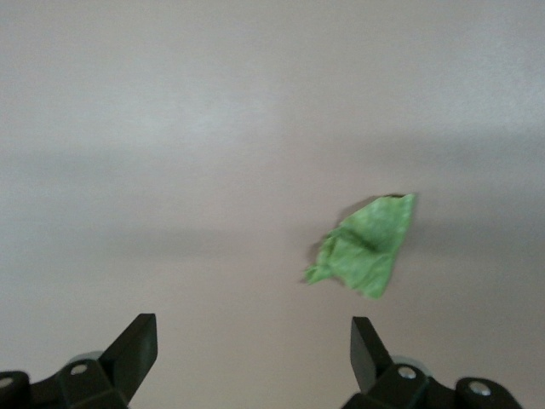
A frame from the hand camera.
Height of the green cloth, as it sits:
0.019 metres
